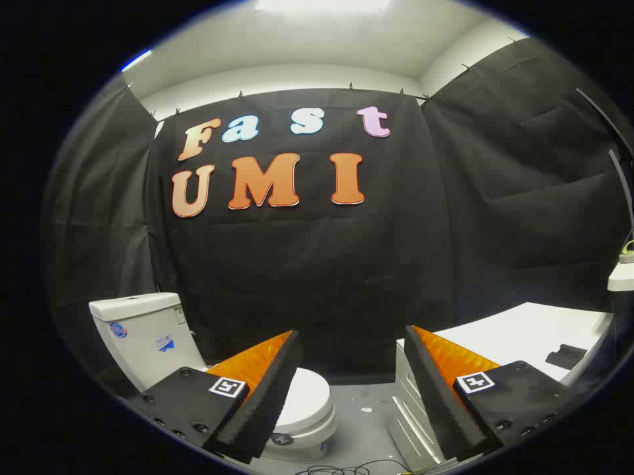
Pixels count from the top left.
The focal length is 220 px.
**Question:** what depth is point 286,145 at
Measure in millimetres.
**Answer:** 1215 millimetres.

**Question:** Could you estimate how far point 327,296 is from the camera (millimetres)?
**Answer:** 1110 millimetres, roughly.

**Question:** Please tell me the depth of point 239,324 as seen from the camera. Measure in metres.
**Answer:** Somewhere near 1.132 metres.

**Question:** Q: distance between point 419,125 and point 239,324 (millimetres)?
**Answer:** That's roughly 1882 millimetres.

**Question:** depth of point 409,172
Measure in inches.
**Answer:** I'd estimate 45.5 inches.

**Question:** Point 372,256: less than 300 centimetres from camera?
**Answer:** yep

